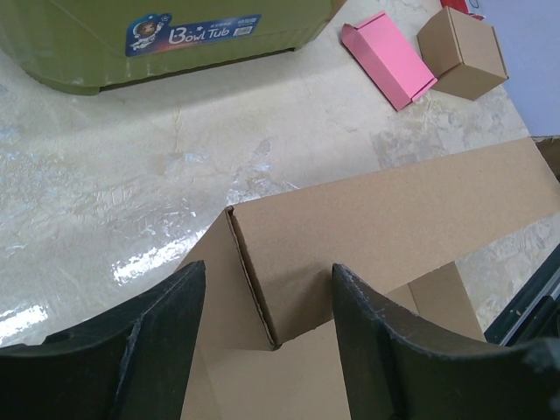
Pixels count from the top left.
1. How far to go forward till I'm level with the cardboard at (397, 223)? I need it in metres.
About 0.031 m
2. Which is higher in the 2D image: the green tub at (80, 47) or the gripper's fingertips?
The green tub at (80, 47)
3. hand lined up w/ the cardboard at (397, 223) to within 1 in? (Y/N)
N
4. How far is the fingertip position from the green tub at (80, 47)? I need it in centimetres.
About 21.2 cm
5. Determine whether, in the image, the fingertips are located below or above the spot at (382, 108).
Below
